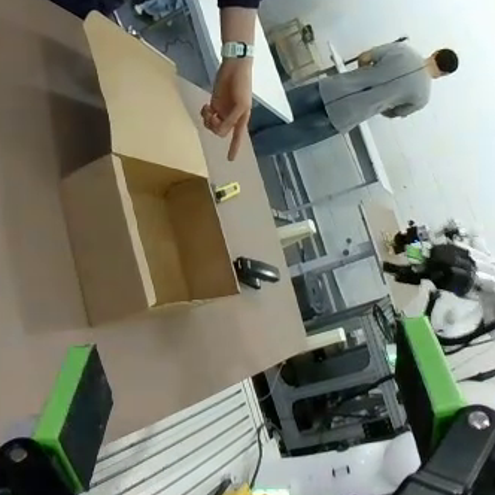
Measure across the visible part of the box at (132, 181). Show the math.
Actual span ≈ 41.0 cm
Endpoints: (91, 15), (164, 307)
Apparent span = √((164 − 91)² + (307 − 15)²) = 301 px
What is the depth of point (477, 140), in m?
3.778
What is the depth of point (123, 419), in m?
0.577
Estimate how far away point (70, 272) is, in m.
0.595
